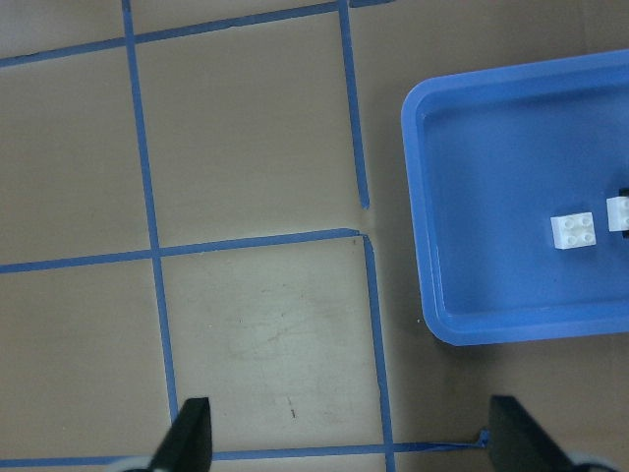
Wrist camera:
Q: What's the depth to the spot at (409, 127)? Give it in meters. Leave out the unit.
A: 0.451
Q: What's the depth to the spot at (176, 412)? Give it in meters. Leave out the unit.
A: 0.525
Q: What's the depth to the spot at (276, 21)? Give it in meters. Leave out the unit.
A: 0.496
Q: What's the depth to the spot at (169, 147)? Give it in meters. Leave out the unit.
A: 0.515
Q: What's the depth to the spot at (158, 133)? Give it in meters. Leave out the unit.
A: 0.516
Q: What's the depth to the spot at (594, 262)? Give it in meters. Leave out the unit.
A: 0.464
Q: Estimate the real-world distance between the spot at (176, 412) and the spot at (169, 147). Give it in meters. Leave out the unit.
A: 0.303
Q: Estimate the distance from the camera to the spot at (389, 434). Give it in meters. Leave out the unit.
A: 0.496
